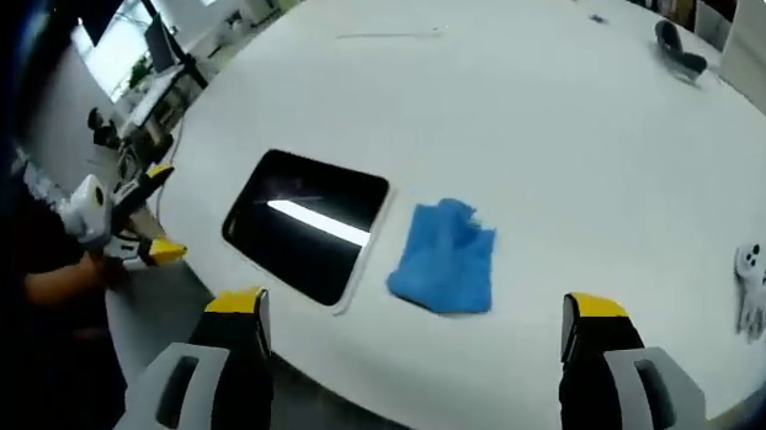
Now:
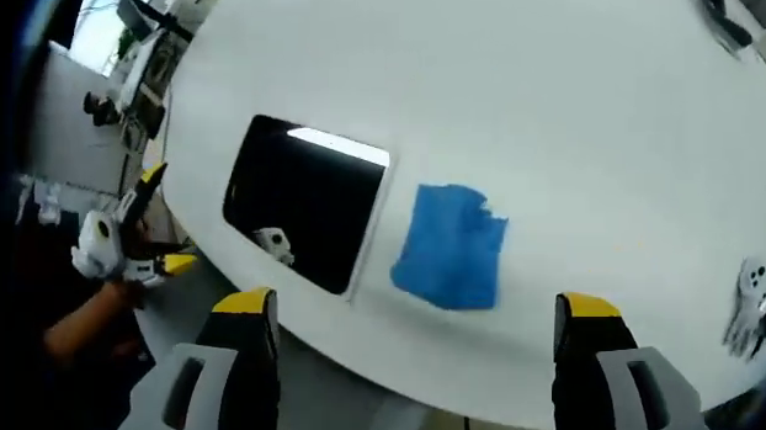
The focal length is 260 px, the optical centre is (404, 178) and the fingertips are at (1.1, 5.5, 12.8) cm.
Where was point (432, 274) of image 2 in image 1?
[428, 280]
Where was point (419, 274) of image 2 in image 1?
[415, 280]
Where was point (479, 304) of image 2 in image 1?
[474, 308]
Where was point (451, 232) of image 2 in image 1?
[445, 241]
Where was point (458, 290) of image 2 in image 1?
[453, 295]
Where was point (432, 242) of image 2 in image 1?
[428, 250]
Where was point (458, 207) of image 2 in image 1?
[451, 218]
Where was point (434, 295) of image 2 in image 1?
[429, 300]
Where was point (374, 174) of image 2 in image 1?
[375, 202]
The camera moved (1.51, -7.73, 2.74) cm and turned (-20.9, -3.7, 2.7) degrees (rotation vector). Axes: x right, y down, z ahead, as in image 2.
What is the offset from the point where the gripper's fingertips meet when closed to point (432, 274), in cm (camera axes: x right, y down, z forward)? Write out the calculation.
In image 1: (428, 280)
Lens distortion: small
With the camera's turn undone = (428, 280) rotated by (20.9, 3.7, -2.7) degrees = (445, 179)
Parallax in y = 179 - 274 = -95 px
Pixels from centre = 179 - 178 = 1 px
Depth = (focal length * move down - pixels from centre * move ahead) / parallax = (260 * (-7.73) - 1 * 2.74) / (-95) = (-2009.8 - 2.74) / (-95) = -2012.54 / (-95) = 21.2 cm
Right of the camera ~ 2.4 cm
Down from the camera ~ 8.2 cm
Offset = (right, down, depth) - fingertips = (2.4, 8.2, 21.2) - (1.1, 5.5, 12.8) = (1.3, 2.7, 8.4) cm
Between the fingers? no
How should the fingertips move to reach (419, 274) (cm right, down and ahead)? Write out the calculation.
In image 1: (415, 280)
Lens distortion: small
With the camera's turn undone = (415, 280) rotated by (20.9, 3.7, -2.7) degrees = (433, 180)
Parallax in y = 180 - 274 = -94 px
Pixels from centre = 180 - 178 = 2 px
Depth = (focal length * move down - pixels from centre * move ahead) / parallax = (260 * (-7.73) - 2 * 2.74) / (-94) = (-2009.8 - 5.48) / (-94) = -2015.28 / (-94) = 21.4 cm
Right of the camera ~ 1.3 cm
Down from the camera ~ 8.3 cm
Offset = (right, down, depth) - fingertips = (1.3, 8.3, 21.4) - (1.1, 5.5, 12.8) = (0.2, 2.8, 8.6) cm
Between the fingers? no
